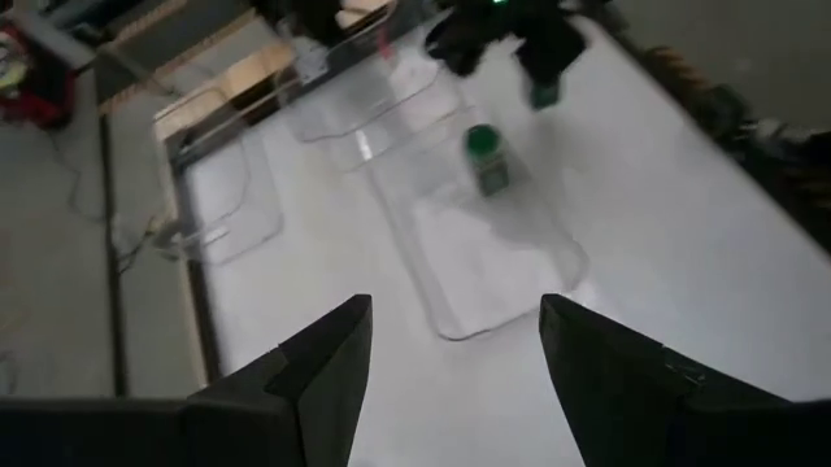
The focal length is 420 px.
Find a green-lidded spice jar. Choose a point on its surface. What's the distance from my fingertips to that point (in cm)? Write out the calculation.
Where the fingertips would meet: pixel (458, 311), depth ≈ 11.0 cm
Green-lidded spice jar: pixel (483, 138), depth ≈ 48.5 cm
Ahead = object depth - fingertip depth = 48.5 - 11.0 = 37.5 cm
Right of the fingertips ≈ 6.4 cm
Down from the fingertips ≈ -13.4 cm
Straight-line distance = sqrt(ahead^2 + right^2 + down^2) = sqrt(37.5^2 + 6.4^2 + (-13.4)^2) = 40.3 cm
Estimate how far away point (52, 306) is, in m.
1.994
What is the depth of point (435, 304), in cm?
54.7
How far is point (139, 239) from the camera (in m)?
1.983
